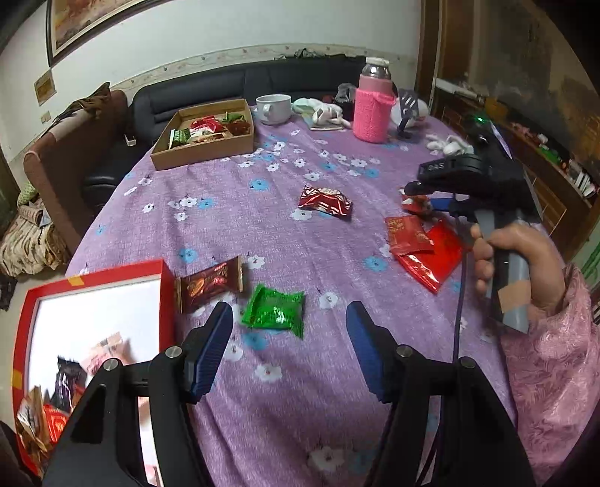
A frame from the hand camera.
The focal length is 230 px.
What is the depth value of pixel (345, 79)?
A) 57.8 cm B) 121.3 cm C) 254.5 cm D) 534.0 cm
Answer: B
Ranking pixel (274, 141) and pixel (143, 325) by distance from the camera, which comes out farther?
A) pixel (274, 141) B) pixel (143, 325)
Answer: A
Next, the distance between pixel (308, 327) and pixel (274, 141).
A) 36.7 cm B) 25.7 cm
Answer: A
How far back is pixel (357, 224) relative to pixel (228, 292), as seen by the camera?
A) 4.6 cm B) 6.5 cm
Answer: B
